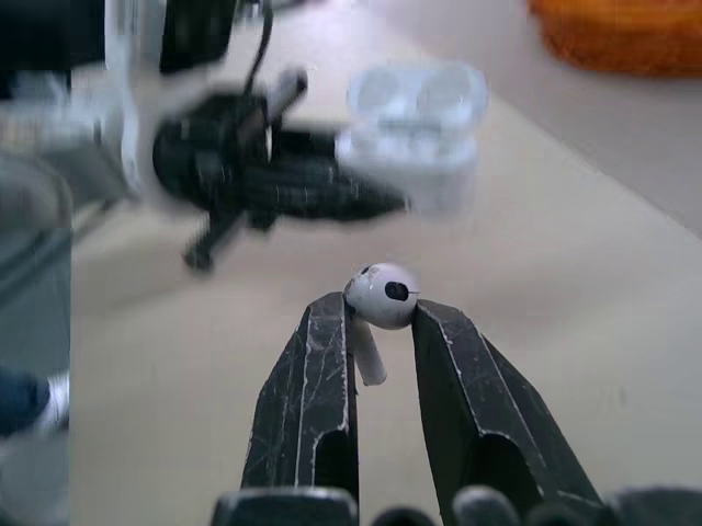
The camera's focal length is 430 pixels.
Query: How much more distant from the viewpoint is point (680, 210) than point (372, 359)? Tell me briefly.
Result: Estimated 16.2 centimetres.
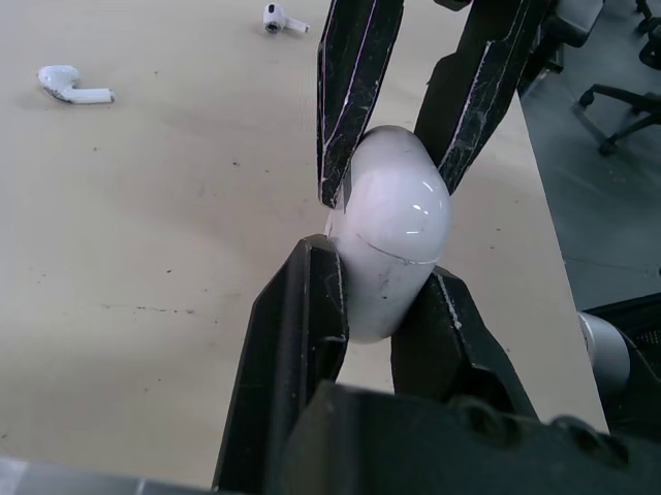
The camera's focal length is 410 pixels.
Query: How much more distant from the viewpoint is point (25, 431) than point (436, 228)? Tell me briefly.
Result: Estimated 5.4 centimetres.
